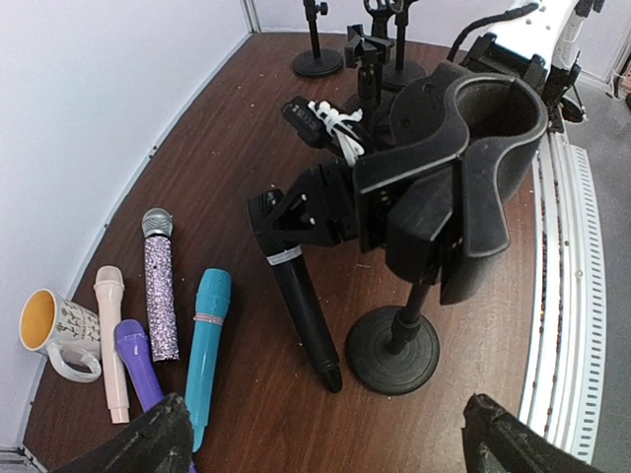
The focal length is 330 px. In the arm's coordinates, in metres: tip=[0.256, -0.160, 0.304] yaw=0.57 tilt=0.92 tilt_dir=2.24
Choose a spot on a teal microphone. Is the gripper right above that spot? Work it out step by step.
Teal microphone: at (213, 293)
Going straight down, the gripper lands at: (359, 412)
Offset right in the image ≈ -0.177 m
Offset up in the image ≈ 0.141 m
Image right, in the arm's axes = (cos(yaw), sin(yaw)) = (cos(0.57), sin(0.57)) = (0.842, 0.540)
Image up, in the arm's axes = (-sin(yaw), cos(yaw)) = (-0.540, 0.842)
Move = offset right * image right + offset up * image up = -0.177 * (0.842, 0.540) + 0.141 * (-0.540, 0.842) = (-0.225, 0.023) m
Target = tip + move = (0.256, -0.160) + (-0.225, 0.023) = (0.031, -0.137) m
Distance to move = sqrt((-0.225)^2 + 0.023^2) = 0.226 m
Lined up (within 0.02 m)? 0.226 >= 0.02, so no
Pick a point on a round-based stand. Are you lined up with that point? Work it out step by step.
Round-based stand: at (392, 374)
Going straight down, the gripper lands at: (359, 412)
Offset right in the image ≈ 0.040 m
Offset up in the image ≈ 0.042 m
Image right, in the arm's axes = (cos(yaw), sin(yaw)) = (cos(0.57), sin(0.57)) = (0.842, 0.540)
Image up, in the arm's axes = (-sin(yaw), cos(yaw)) = (-0.540, 0.842)
Move = offset right * image right + offset up * image up = 0.040 * (0.842, 0.540) + 0.042 * (-0.540, 0.842) = (0.011, 0.057) m
Target = tip + move = (0.256, -0.160) + (0.011, 0.057) = (0.267, -0.103) m
Distance to move = sqrt(0.011^2 + 0.057^2) = 0.058 m
Lined up (within 0.02 m)? 0.058 >= 0.02, so no
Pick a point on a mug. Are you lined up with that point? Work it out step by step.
Mug: at (57, 329)
Going straight down, the gripper lands at: (359, 412)
Offset right in the image ≈ -0.365 m
Offset up in the image ≈ 0.058 m
Image right, in the arm's axes = (cos(yaw), sin(yaw)) = (cos(0.57), sin(0.57)) = (0.842, 0.540)
Image up, in the arm's axes = (-sin(yaw), cos(yaw)) = (-0.540, 0.842)
Move = offset right * image right + offset up * image up = -0.365 * (0.842, 0.540) + 0.058 * (-0.540, 0.842) = (-0.339, -0.148) m
Target = tip + move = (0.256, -0.160) + (-0.339, -0.148) = (-0.083, -0.308) m
Distance to move = sqrt((-0.339)^2 + (-0.148)^2) = 0.370 m
Lined up (within 0.02 m)? 0.370 >= 0.02, so no
